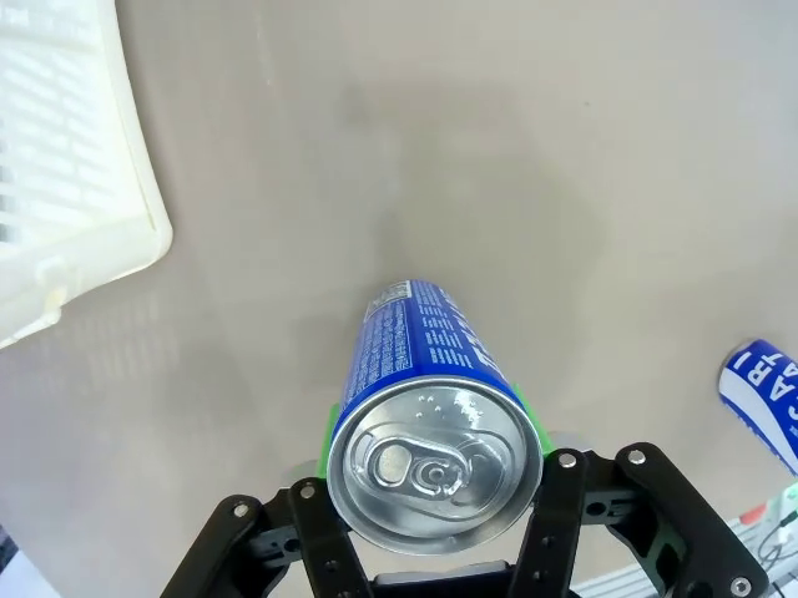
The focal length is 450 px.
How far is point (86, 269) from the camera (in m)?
0.15
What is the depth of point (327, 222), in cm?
21.4
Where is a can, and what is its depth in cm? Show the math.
Position in the image: (437, 461)
Edge pixels: (328, 487), (501, 372)
Size in the image = sqrt((501 - 328)^2 + (487 - 372)^2) = 208 px
True size ≈ 4.9 cm
Distance from the camera = focal length * true size / size in the image = 450 * 4.9 / 208 = 10.6 cm
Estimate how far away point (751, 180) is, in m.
0.20
